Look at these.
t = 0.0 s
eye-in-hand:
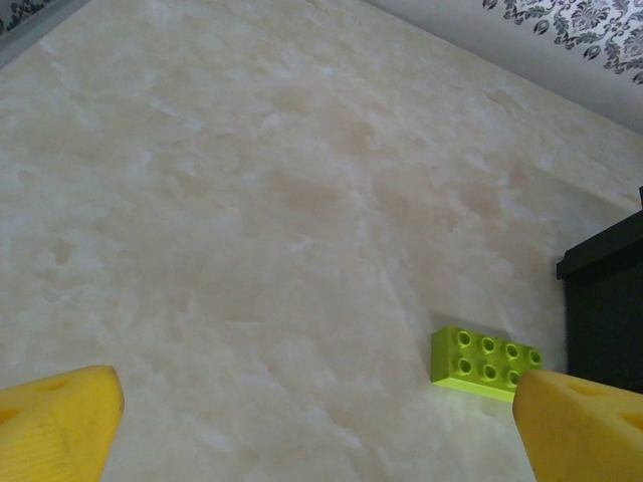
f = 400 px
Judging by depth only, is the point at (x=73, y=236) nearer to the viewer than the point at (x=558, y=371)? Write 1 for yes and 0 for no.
1

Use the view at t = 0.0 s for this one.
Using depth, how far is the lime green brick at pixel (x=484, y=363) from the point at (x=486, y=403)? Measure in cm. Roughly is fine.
3cm

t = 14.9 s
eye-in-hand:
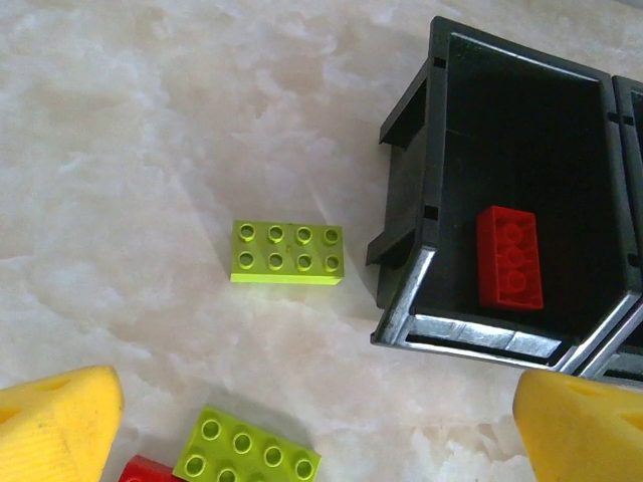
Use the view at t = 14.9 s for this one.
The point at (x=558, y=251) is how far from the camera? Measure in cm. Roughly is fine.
25cm

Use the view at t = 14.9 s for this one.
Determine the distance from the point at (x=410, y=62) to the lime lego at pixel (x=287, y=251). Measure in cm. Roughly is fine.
20cm

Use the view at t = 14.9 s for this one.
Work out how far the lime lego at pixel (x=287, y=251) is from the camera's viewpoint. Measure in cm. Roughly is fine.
22cm

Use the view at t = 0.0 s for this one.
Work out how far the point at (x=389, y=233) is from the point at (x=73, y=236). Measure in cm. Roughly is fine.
20cm

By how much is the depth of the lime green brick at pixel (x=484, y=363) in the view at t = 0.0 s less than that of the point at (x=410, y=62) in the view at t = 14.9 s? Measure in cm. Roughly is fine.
9cm

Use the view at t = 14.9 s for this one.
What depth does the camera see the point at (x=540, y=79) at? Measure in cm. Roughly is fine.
24cm

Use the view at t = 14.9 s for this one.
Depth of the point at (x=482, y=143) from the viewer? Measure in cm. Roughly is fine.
30cm

